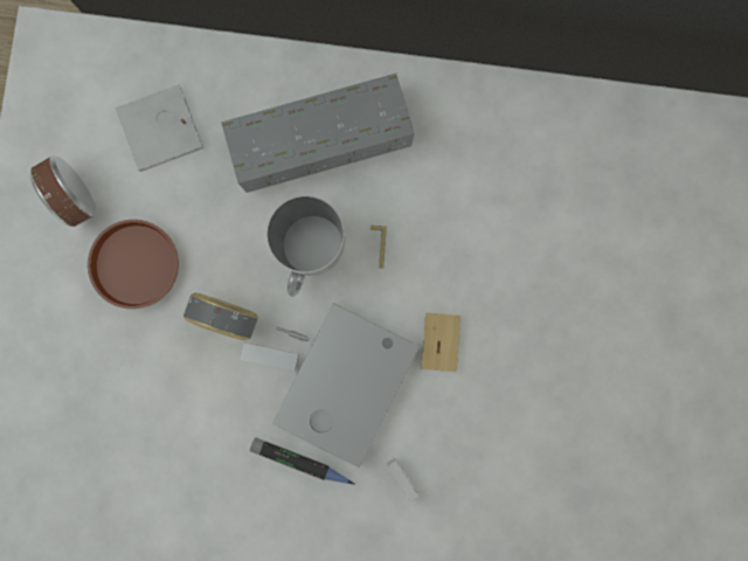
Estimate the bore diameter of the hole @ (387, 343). Around 0.5 in
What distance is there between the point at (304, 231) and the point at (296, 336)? Around 5.2 in
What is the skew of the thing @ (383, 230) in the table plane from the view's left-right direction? Around 86 degrees
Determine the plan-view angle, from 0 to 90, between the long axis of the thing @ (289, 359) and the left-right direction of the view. Around 11 degrees
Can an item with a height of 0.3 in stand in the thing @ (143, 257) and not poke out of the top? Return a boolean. True
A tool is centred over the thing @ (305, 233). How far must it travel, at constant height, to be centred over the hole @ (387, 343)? Around 6.1 in
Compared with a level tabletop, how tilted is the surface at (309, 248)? Around 0 degrees
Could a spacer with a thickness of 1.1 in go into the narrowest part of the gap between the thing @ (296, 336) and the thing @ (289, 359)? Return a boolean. False
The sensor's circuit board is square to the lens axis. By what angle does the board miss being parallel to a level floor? Around 4 degrees
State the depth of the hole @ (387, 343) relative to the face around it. Around 0.7 in
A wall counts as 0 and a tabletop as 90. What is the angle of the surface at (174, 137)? Around 90 degrees
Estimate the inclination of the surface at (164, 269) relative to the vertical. Around 90 degrees
